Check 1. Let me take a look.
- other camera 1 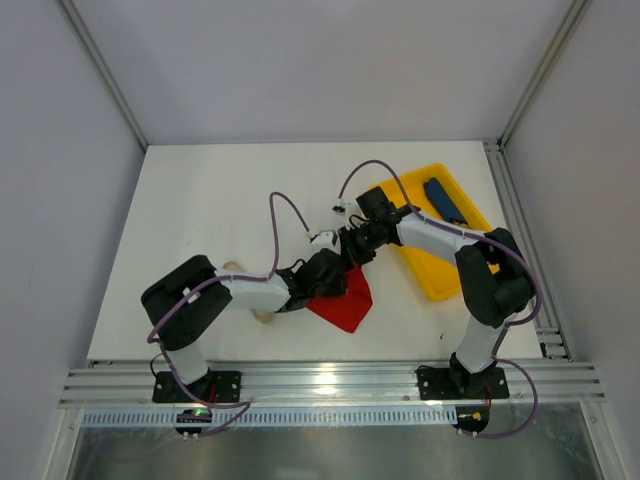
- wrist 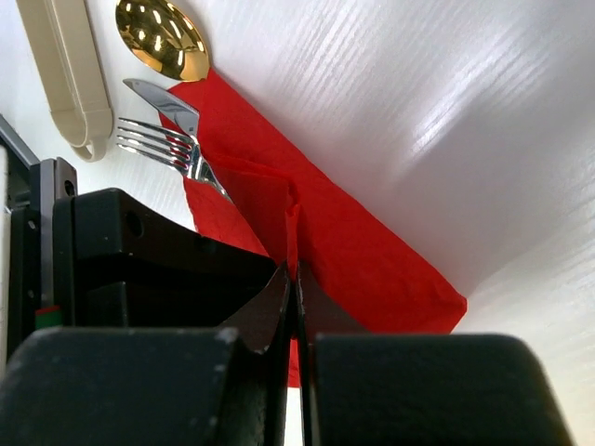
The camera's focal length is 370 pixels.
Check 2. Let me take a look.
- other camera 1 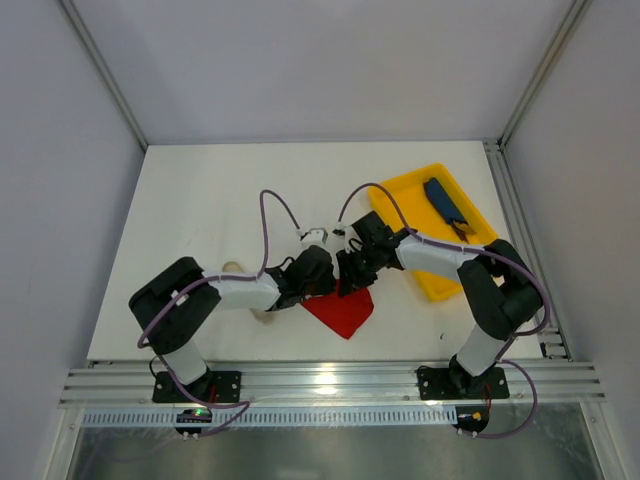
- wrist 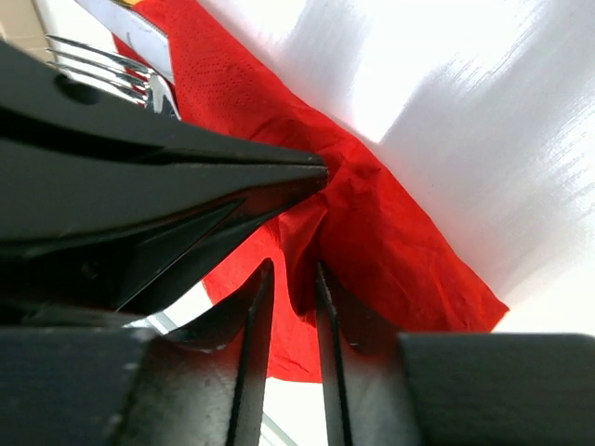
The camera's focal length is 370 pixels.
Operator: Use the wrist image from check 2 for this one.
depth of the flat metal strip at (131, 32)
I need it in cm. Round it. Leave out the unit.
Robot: 16
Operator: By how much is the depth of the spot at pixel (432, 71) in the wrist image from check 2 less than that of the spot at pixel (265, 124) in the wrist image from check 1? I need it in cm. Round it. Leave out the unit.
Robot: 8
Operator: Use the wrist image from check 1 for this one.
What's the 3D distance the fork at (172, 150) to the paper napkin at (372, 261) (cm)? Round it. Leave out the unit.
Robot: 14
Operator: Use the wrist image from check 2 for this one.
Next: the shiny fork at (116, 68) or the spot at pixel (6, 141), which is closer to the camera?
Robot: spot at pixel (6, 141)
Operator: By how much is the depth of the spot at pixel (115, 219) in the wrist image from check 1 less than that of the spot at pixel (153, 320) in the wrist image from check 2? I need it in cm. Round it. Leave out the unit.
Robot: 19
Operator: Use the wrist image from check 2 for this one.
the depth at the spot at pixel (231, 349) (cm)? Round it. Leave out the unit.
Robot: 6
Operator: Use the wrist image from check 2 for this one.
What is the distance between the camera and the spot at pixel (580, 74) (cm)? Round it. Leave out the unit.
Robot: 9
